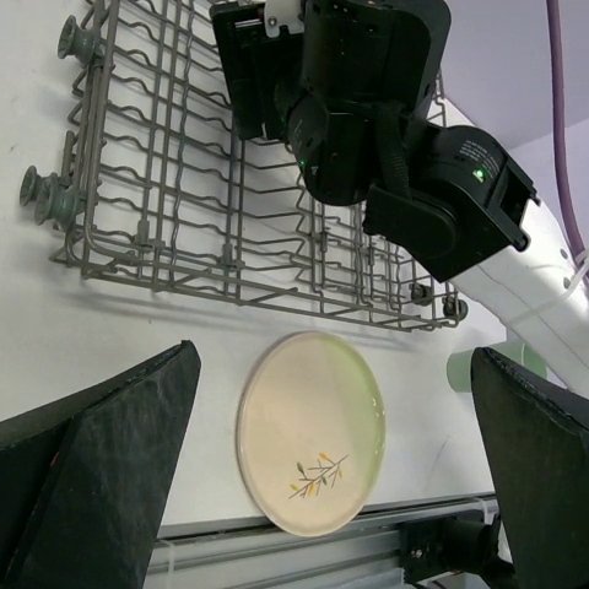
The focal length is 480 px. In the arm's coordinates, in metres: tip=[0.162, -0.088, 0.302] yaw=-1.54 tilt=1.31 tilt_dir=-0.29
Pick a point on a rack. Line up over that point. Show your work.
Rack: at (163, 203)
Where the gripper would land: (32, 396)
Gap right in the image: about 0.072 m
Gap up in the image: about 0.177 m
Image right, in the arm's axes = (cos(yaw), sin(yaw)) = (cos(-1.54), sin(-1.54)) = (0.031, -1.000)
Image up, in the arm's axes = (-sin(yaw), cos(yaw)) = (1.000, 0.031)
Move = gap right * image right + gap up * image up = 0.072 * (0.031, -1.000) + 0.177 * (1.000, 0.031) = (0.179, -0.067) m
Goal = tip + move = (0.162, -0.088) + (0.179, -0.067) = (0.341, -0.155) m
Distance to move = sqrt(0.179^2 + (-0.067)^2) = 0.191 m
Lined up to begin with (within 0.02 m)? 0.191 >= 0.02, so no
